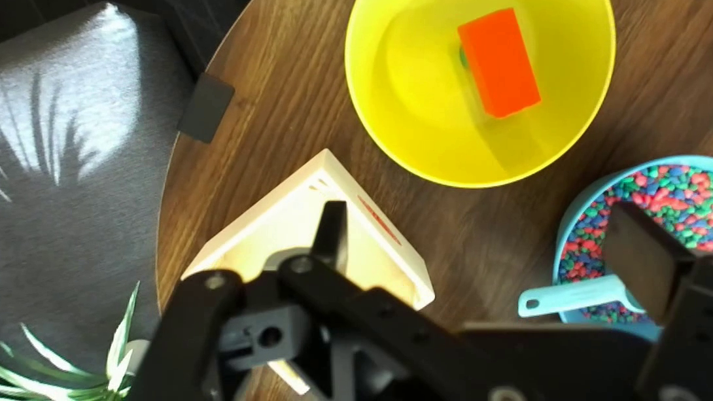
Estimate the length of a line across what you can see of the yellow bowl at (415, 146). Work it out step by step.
True span ≈ 17.5 cm
Opposite edges: (345, 59), (614, 59)
Apparent span = 614 − 345 = 269 px
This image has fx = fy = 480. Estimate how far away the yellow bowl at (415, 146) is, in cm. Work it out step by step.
Distance = focal length × true span ÷ apparent span = 480 × 17.5 ÷ 269 = 31.2 cm
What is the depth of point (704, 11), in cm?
37.6
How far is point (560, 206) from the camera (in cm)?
41.2
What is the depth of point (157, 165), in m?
1.012
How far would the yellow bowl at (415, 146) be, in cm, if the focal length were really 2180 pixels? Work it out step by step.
Distance = focal length × true span ÷ apparent span = 2180 × 17.5 ÷ 269 = 141.8 cm
